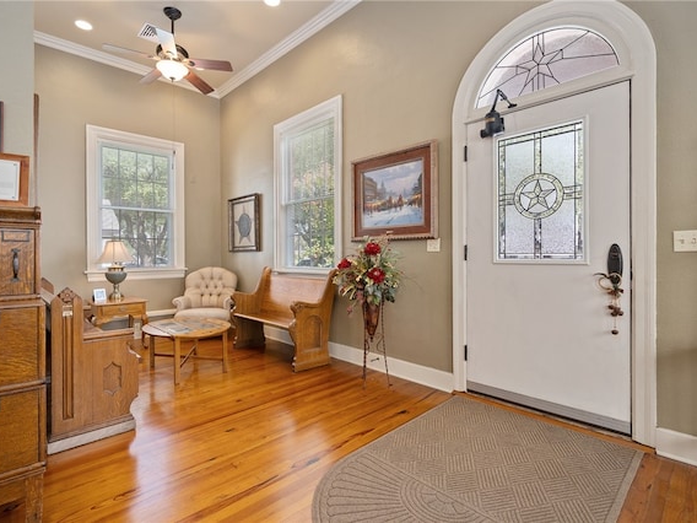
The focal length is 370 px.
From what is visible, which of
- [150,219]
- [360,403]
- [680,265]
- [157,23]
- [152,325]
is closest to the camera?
[680,265]

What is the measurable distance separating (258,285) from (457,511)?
346 cm

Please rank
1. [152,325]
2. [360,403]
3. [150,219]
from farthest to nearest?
[150,219] → [152,325] → [360,403]

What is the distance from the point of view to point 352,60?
3.81 meters

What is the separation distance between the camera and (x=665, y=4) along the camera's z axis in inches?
84.4

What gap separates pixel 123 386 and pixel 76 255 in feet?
10.2

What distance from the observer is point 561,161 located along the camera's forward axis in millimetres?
2524

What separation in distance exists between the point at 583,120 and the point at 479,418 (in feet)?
6.82

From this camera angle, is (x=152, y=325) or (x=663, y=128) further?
(x=152, y=325)

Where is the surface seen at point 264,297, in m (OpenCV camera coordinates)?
(-1.06, 0.45, 4.57)

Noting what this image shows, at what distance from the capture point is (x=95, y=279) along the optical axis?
4.64 metres

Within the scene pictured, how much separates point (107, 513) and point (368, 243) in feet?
7.65

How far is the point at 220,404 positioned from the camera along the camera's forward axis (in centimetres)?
275

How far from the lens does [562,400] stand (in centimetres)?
252

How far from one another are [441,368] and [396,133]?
215 centimetres

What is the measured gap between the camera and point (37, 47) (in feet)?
13.9

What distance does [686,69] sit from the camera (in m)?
2.08

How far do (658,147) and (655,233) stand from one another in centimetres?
49

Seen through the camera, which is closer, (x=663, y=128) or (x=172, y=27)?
(x=663, y=128)

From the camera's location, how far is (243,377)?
335 centimetres

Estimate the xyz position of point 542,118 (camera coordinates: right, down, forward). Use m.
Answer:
(1.35, -0.99, 2.59)

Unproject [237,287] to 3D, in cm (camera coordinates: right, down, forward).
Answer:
(-167, 40, 546)
